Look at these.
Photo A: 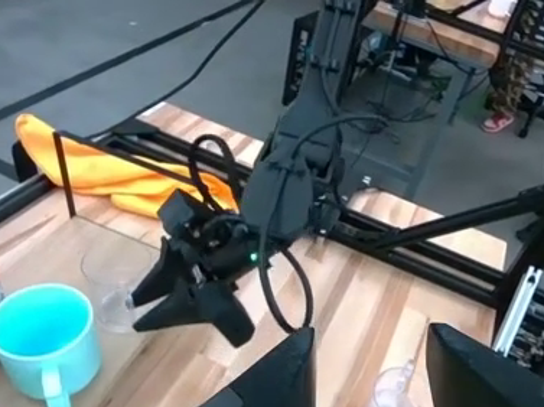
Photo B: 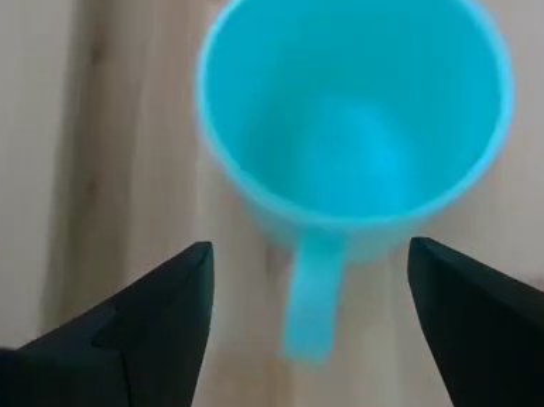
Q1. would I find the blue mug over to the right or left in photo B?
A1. right

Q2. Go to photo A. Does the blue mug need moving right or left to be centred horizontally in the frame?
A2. right

